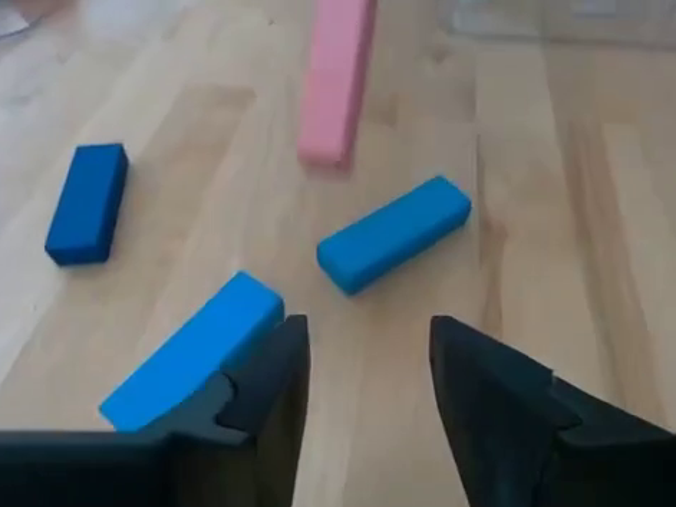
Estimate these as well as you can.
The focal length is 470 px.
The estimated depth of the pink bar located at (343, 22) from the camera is 13.2cm.
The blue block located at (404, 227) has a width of 2.8cm.
